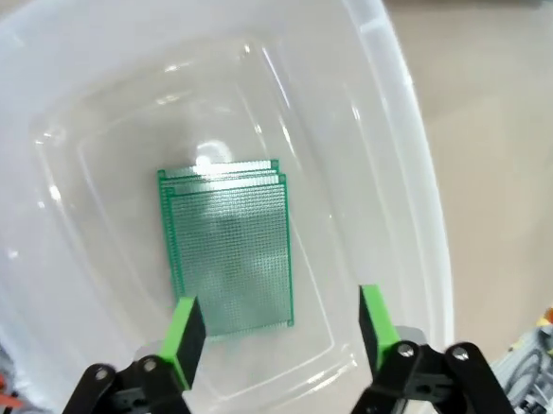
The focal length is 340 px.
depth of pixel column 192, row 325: 14.1 cm
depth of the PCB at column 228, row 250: 23.5 cm
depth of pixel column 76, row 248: 20.6 cm
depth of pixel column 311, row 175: 24.5 cm
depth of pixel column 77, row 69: 18.2 cm
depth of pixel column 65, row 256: 20.5 cm
